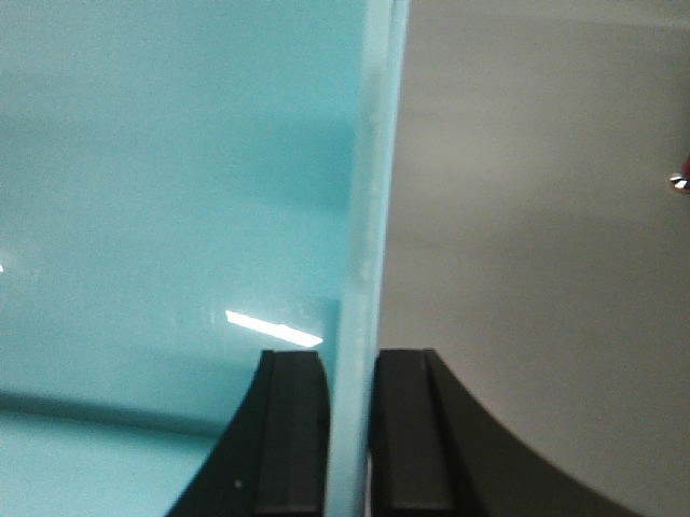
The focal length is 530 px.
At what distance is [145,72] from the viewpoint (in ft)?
0.680

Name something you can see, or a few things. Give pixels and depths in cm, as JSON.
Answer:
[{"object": "bin wall", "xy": [163, 161], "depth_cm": 20.8}]

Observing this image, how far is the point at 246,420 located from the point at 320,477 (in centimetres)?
1.7

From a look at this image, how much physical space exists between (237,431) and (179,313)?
0.135 m

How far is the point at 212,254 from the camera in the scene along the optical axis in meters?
0.212

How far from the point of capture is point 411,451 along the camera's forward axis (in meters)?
0.082

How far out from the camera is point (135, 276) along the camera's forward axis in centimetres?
21.0

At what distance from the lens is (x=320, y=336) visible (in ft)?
0.692

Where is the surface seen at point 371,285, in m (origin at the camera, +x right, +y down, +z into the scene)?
(0.005, 0.009, 0.105)

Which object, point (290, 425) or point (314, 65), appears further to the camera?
point (314, 65)

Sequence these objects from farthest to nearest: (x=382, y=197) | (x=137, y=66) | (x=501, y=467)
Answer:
1. (x=137, y=66)
2. (x=382, y=197)
3. (x=501, y=467)

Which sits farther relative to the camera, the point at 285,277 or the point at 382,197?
the point at 285,277

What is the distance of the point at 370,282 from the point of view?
10.5 centimetres

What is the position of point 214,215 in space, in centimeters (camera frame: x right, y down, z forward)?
(-5.1, -1.0, 21.1)

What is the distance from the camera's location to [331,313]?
211 millimetres

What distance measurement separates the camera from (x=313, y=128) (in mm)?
221

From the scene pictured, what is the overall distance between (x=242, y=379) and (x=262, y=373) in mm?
122

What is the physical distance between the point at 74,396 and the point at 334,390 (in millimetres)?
157
